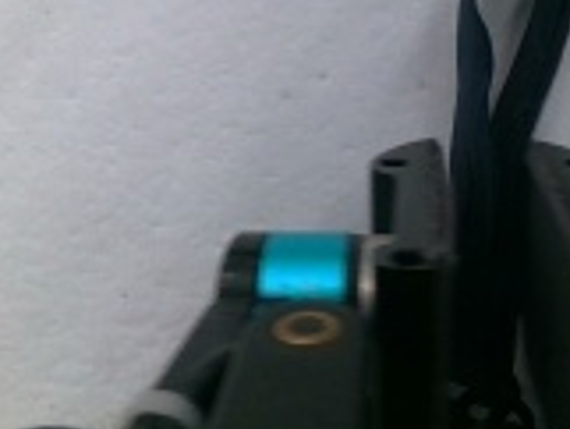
> How far does the camera sit from the point at 171,37?
about 12.4 centimeters
> Guess how far the point at 532,129 is from the lens.
about 9.6 centimeters
> Compute the depth of the point at 79,93 in camera coordinates.
about 12.7 centimeters
> Report the depth value at the point at 154,278.
about 12.4 centimeters
> Need depth of the point at 281,196 from the camera.
about 11.9 centimeters
> How far away from the viewer does the point at 405,122 sit?
about 11.4 centimeters
